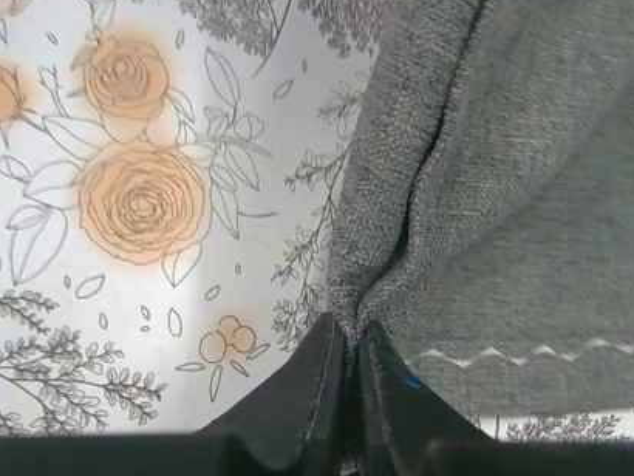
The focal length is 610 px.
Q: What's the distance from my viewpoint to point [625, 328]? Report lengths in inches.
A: 8.3
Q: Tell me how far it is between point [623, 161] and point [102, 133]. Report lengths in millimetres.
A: 182
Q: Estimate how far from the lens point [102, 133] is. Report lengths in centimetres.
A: 19.8
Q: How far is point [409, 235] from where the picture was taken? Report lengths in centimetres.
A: 14.5
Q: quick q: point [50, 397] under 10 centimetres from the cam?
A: No.
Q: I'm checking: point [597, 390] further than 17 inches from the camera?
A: No.
